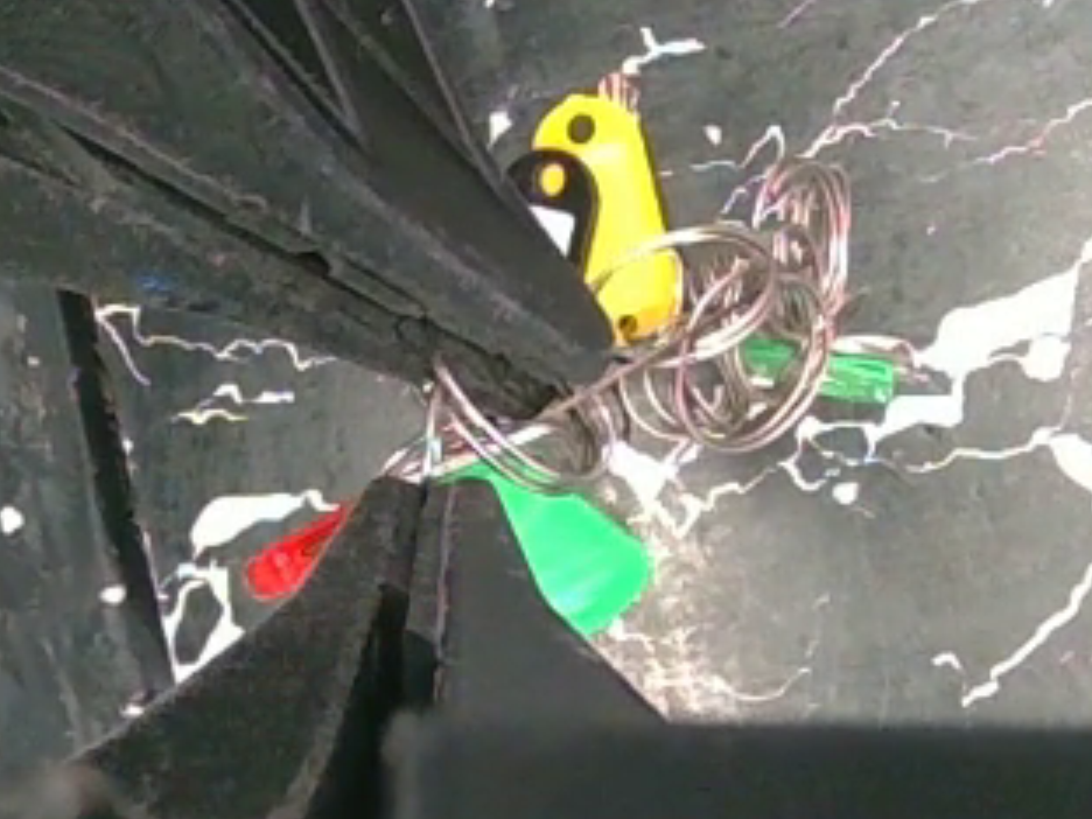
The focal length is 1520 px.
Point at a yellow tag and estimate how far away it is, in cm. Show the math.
Position in the image: (589, 127)
Opposite edges: (572, 100), (662, 328)
Size in pixels = sqrt((662 - 572)^2 + (328 - 100)^2) = 245 px
Physical size: about 4.8 cm
Depth = focal length * physical size / size in pixels = 1520 * 4.8 / 245 = 29.8 cm
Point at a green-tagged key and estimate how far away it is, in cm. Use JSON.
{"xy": [866, 379], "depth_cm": 28.2}
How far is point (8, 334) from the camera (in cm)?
33.7
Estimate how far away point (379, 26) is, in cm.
16.5
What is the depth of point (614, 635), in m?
0.294
